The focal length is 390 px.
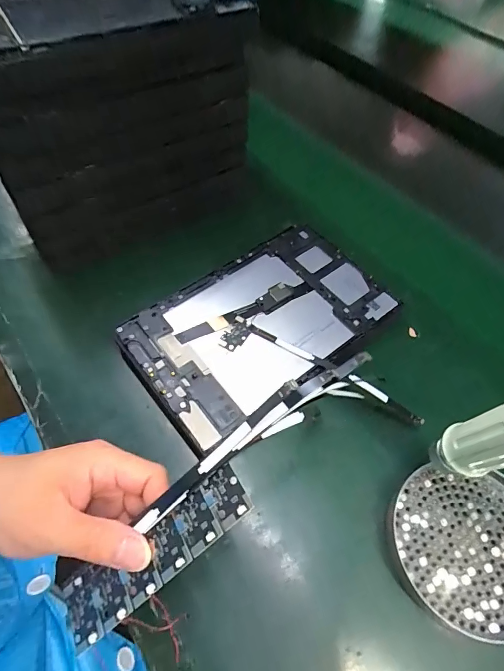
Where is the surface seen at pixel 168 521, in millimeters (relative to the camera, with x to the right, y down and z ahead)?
(-46, 104, 217)

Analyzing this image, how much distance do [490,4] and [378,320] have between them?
125.4cm

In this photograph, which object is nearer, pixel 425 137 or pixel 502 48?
pixel 502 48

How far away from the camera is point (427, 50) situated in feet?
4.00

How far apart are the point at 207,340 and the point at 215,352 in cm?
1.4

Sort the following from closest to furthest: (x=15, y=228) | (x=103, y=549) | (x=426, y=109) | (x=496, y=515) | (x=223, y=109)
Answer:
(x=103, y=549) < (x=496, y=515) < (x=223, y=109) < (x=15, y=228) < (x=426, y=109)

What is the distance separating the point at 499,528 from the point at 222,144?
45.2 cm

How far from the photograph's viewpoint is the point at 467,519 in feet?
0.95

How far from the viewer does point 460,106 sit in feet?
4.38

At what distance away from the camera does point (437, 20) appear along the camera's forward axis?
1139 millimetres

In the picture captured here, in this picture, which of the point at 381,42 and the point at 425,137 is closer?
the point at 381,42

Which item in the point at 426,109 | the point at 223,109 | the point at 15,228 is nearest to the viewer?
the point at 223,109

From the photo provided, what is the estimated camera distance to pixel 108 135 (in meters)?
0.37

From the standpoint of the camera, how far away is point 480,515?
29.3 centimetres

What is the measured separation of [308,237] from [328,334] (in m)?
0.13

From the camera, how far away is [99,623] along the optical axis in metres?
0.21

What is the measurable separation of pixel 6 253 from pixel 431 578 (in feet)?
1.68

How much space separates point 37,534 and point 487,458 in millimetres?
254

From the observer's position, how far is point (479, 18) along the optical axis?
1090mm

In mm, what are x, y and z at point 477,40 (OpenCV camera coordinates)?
(682, -895, 1172)

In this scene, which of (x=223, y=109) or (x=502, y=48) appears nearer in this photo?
(x=223, y=109)

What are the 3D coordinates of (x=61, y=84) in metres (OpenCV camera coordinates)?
(-0.151, -0.199, 0.307)

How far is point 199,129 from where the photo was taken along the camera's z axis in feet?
1.32
